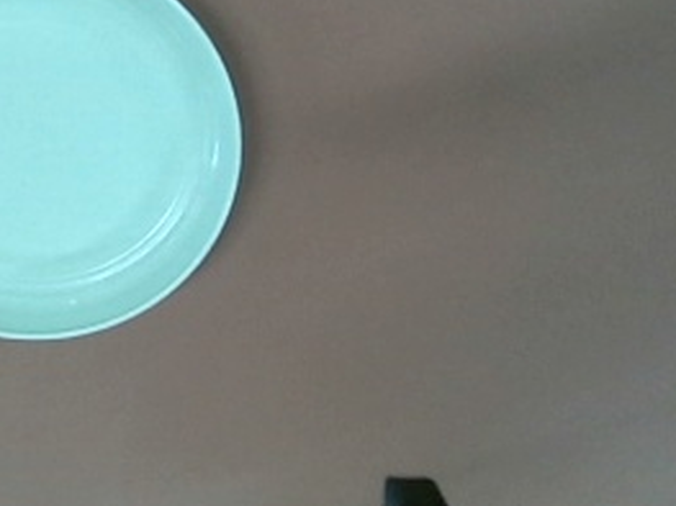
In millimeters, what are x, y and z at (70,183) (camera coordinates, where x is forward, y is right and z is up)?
(479, -132, 34)

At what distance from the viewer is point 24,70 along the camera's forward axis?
17.73 inches

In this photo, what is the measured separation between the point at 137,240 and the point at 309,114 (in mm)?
107

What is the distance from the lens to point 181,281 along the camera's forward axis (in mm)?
516

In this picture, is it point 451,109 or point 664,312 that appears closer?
point 451,109

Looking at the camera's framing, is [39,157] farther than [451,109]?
No

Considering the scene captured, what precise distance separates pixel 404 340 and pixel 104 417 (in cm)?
16.8

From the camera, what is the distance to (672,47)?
1.684 feet

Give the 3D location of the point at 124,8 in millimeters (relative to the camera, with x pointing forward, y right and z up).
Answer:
(442, -97, 112)

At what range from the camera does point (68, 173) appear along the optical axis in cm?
47.7

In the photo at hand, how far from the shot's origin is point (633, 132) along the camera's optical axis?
52.9cm

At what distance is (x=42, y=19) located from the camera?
0.44 meters

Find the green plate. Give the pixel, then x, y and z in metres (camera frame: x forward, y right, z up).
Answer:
[29, 139], at (0.466, -0.149, 0.054)

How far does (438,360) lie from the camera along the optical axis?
56.5 centimetres

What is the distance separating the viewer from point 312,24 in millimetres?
473

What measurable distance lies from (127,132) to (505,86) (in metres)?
0.19

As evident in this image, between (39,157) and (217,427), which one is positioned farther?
(217,427)

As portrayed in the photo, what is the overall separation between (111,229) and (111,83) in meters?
0.08
